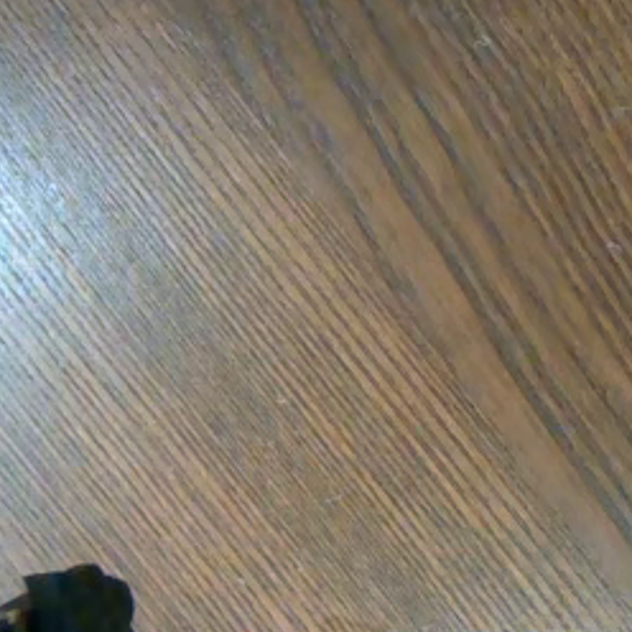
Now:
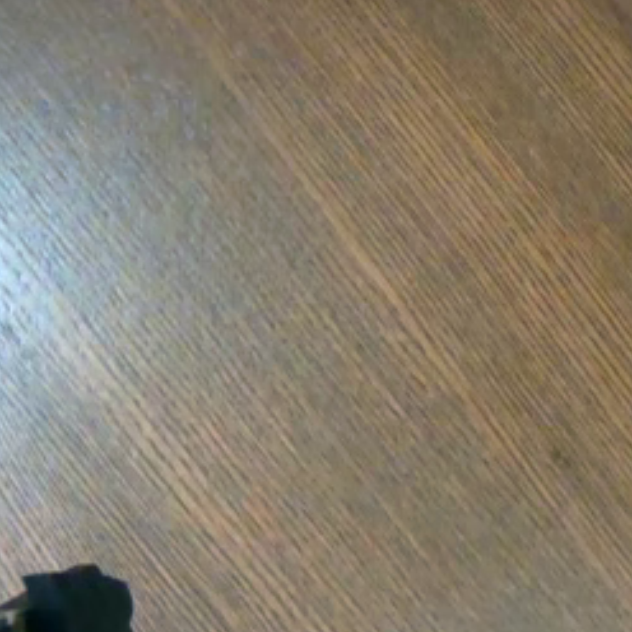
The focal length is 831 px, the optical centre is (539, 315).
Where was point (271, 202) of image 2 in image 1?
out of view
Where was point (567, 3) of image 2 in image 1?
[309, 260]
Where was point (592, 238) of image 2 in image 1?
[351, 605]
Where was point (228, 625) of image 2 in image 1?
out of view
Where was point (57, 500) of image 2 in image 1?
out of view
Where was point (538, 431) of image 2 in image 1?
out of view
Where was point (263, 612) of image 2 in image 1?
out of view
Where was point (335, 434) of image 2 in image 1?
out of view
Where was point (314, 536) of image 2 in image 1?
out of view
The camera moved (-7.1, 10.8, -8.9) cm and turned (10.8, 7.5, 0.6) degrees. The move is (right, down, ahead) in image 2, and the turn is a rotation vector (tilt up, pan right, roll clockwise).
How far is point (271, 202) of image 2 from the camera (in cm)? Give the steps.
Match in image 1: out of view, so can't triangulate
Estimated depth ≈ 22.8 cm
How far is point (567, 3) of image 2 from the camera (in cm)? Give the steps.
Match in image 1: (309, 260)
Lens distortion: small
Without the rotation = (309, 260) rotated by (-10.8, -7.5, -0.6) degrees = (185, 422)
Shift in y = 422 − 3 = 419 px
Pixels from centre = 422 − 315 = 107 px
Depth = (focal length × move down − pixels from centre × move ahead) ÷ shift = (831 × 10.8 − 107 × (-8.9)) ÷ 419 = (8974.8 − (-952.3)) ÷ 419 = 9927.1 ÷ 419 = 23.7 cm
